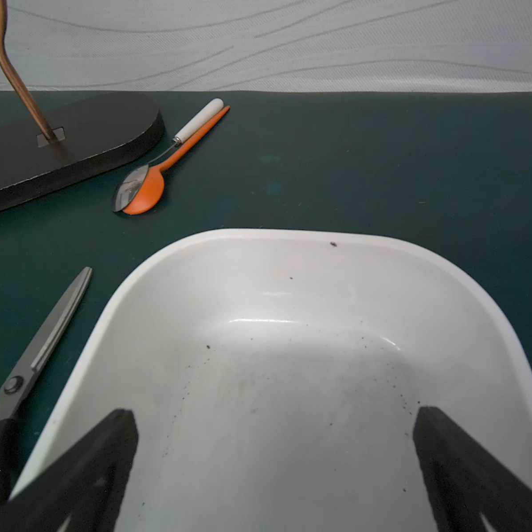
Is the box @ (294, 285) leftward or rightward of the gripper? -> right
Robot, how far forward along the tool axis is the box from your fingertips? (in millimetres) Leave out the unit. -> 78
